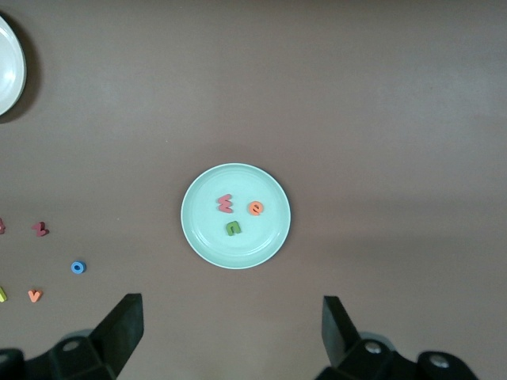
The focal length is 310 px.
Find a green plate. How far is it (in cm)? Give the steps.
Location: (202, 238)
Endpoints: (181, 216), (291, 216)
Size in pixels = 291 − 181 = 110 px
True size ≈ 20.1 cm
Distance from the camera = focal length × true size / size in pixels = 310 × 20.1 / 110 = 56.6 cm
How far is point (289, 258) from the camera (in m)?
0.596
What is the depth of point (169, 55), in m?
0.536
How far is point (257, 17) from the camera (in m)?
0.522
